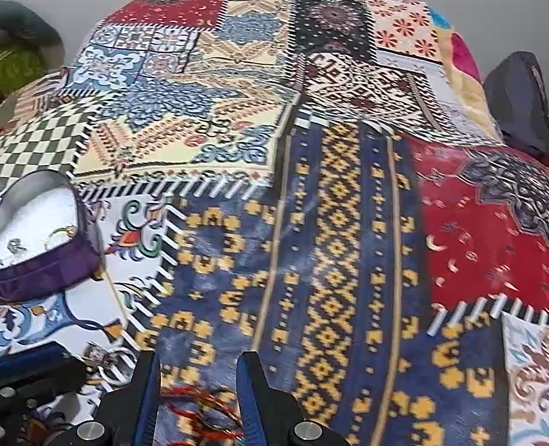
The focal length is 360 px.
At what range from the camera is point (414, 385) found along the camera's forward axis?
0.125 m

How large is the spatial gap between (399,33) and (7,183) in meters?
0.650

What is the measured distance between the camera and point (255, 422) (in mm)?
82

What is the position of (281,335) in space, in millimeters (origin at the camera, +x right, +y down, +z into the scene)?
(4, 57, 176)

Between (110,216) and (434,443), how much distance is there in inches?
9.35

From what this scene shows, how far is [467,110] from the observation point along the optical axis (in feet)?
1.602

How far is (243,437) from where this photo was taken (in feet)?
0.458

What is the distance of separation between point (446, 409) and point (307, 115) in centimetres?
23.5

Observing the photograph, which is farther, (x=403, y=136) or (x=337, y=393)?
(x=403, y=136)

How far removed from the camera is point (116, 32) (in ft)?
1.878

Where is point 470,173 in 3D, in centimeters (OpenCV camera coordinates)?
(13.1, -3.6, 20.9)

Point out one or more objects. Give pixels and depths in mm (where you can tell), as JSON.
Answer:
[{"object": "patchwork bedspread", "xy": [350, 240], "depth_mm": 206}, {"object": "dark bag", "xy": [518, 95]}, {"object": "red bracelet", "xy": [204, 431]}]

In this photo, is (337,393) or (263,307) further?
(263,307)

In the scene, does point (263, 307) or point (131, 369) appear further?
point (263, 307)

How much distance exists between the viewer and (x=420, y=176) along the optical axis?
0.222 metres

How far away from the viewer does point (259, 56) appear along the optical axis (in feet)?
1.808

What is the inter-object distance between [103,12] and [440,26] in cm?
139.4

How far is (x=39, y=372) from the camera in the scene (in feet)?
0.417
